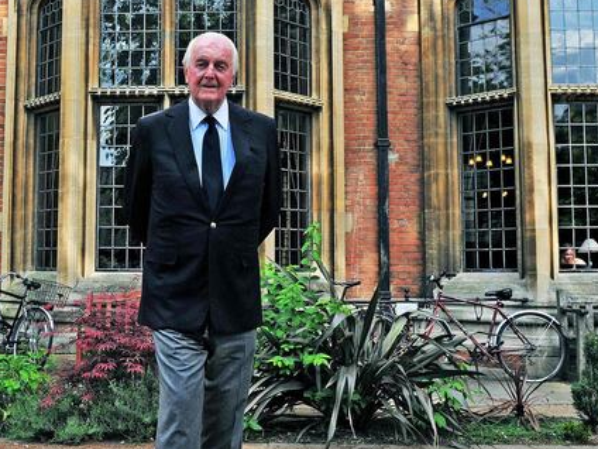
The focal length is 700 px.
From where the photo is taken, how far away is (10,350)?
723 centimetres

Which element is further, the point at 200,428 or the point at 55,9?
the point at 55,9

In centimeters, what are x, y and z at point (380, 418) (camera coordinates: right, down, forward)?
(55, 134, 490)

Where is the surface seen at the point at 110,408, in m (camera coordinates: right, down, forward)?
(-1.22, 1.19, 4.39)

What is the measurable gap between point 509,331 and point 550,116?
8.90ft

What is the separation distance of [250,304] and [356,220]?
6.69 metres

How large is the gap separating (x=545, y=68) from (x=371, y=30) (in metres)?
2.19

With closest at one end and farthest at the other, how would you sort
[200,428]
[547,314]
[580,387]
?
[200,428] < [580,387] < [547,314]

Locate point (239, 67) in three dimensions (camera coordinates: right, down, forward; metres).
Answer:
(-0.75, -1.93, 8.67)

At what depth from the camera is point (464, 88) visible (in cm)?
948

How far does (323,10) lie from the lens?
9.43 m

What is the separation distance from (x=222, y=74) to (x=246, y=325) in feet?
3.08

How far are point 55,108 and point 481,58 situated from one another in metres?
5.49

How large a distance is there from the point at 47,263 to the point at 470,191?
5502mm

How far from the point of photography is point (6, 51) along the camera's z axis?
9.15m

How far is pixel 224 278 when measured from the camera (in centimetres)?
254

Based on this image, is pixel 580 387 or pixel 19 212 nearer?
pixel 580 387

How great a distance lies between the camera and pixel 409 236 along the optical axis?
9315mm

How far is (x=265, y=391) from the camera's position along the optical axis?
15.1ft

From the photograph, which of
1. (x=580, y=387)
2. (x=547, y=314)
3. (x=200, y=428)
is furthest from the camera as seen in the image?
(x=547, y=314)

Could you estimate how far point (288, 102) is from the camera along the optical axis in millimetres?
8941

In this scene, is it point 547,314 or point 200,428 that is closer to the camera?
point 200,428

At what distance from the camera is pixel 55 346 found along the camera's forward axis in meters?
7.36
